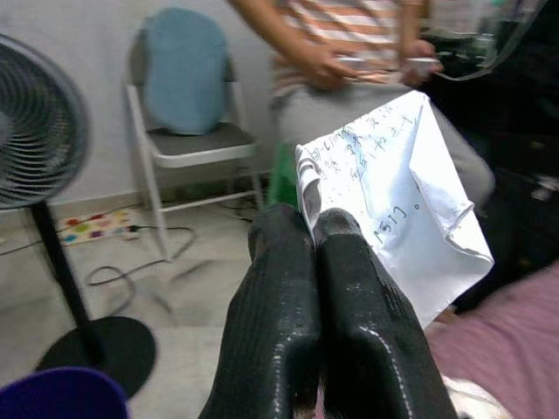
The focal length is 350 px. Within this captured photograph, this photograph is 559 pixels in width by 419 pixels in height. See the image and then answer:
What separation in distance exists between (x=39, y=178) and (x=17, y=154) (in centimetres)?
4.5

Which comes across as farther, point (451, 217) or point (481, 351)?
point (481, 351)

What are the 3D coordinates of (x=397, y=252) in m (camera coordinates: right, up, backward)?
(0.038, -0.015, -0.114)

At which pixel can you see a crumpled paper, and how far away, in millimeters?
(396,201), 115 millimeters

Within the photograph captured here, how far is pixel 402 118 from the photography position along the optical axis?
0.122 m

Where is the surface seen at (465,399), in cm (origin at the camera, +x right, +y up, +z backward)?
(21.3, -21.9, -40.7)

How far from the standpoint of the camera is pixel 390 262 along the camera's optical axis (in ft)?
0.378

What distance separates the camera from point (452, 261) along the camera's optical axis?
0.342 feet

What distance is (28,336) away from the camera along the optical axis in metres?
0.960

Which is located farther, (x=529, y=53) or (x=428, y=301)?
(x=529, y=53)

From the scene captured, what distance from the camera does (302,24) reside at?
0.828 m

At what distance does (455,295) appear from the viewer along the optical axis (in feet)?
0.347

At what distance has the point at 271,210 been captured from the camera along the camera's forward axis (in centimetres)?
10.0

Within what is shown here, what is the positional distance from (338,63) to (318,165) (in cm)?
72.5

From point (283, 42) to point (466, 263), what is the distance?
0.804m

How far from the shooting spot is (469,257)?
0.101 m

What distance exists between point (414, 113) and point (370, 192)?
0.032 m

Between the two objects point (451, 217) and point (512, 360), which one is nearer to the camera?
point (451, 217)
